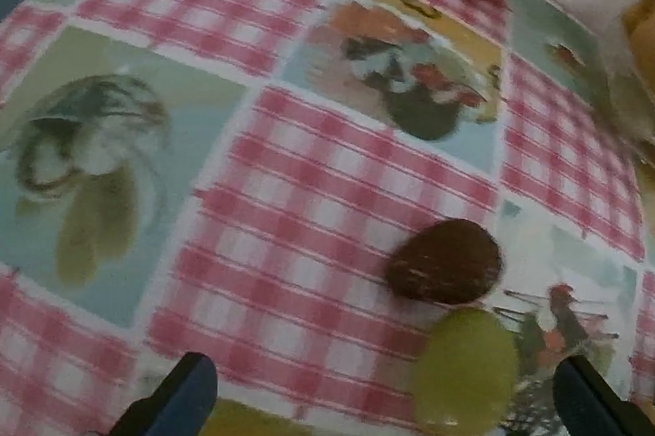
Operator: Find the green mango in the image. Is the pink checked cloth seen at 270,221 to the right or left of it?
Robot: Left
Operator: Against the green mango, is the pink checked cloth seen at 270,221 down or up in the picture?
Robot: Up
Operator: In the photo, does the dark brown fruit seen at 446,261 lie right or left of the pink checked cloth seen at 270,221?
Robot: Right
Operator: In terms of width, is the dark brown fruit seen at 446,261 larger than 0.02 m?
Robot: Yep
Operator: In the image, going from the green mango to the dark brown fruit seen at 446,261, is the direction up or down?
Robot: Up
